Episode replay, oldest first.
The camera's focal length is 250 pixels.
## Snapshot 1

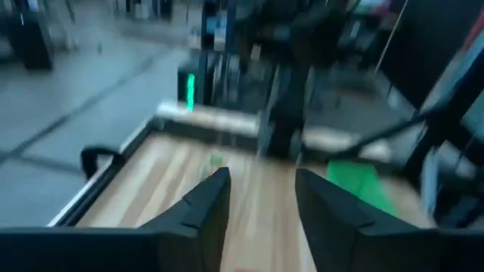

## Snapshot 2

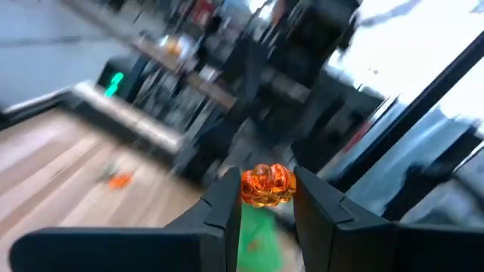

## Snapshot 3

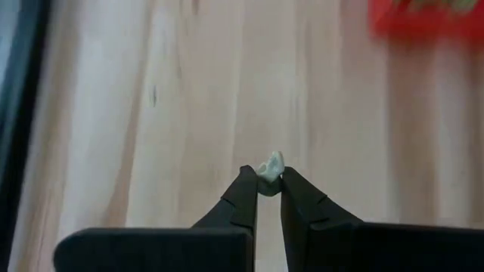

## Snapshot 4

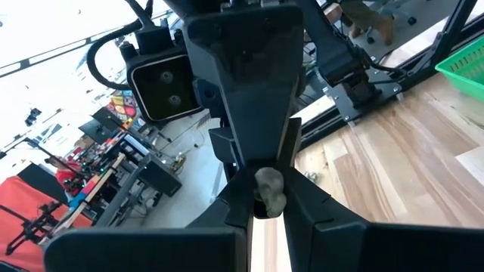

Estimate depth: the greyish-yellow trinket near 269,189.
Around 0.092 metres.
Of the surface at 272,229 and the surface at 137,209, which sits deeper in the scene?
It would be the surface at 137,209.
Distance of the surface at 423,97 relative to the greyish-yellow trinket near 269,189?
0.504 metres or so.
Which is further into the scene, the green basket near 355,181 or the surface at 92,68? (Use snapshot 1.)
My answer is the surface at 92,68.
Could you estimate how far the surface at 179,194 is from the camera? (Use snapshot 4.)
The depth is 3.313 metres.
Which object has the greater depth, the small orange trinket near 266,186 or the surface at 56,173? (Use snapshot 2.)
Farther: the surface at 56,173
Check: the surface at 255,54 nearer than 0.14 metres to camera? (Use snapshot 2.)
No.
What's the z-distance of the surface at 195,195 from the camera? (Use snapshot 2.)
Maybe 0.626 metres.
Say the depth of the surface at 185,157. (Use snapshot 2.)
Approximately 0.684 metres.
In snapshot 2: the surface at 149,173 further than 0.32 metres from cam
Yes.
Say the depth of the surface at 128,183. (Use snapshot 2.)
I'd say 0.521 metres.
